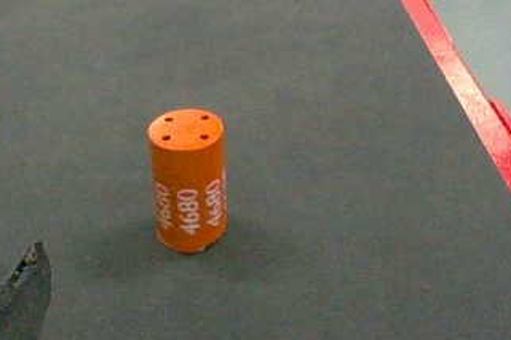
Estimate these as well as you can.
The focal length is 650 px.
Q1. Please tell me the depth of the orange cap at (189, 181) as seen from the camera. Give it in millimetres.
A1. 378

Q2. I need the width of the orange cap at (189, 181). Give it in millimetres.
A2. 43

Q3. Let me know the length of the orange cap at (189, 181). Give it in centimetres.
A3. 9.0

